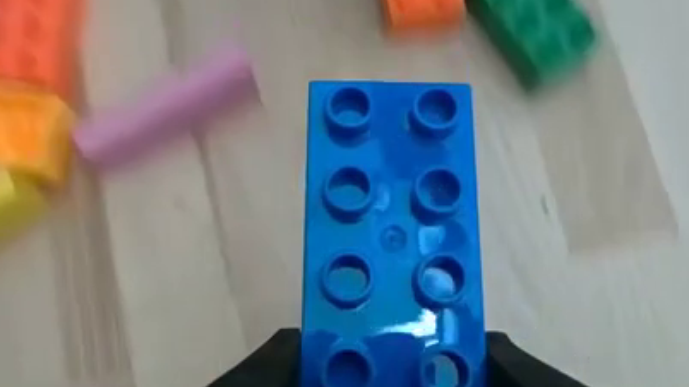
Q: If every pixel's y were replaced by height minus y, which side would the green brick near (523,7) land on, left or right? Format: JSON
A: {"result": "right"}
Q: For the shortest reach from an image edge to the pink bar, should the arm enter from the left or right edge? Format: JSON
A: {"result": "left"}
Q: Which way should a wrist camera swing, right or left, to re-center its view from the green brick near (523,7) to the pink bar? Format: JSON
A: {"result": "left"}
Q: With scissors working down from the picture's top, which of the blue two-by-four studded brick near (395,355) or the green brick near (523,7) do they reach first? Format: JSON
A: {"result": "the green brick"}
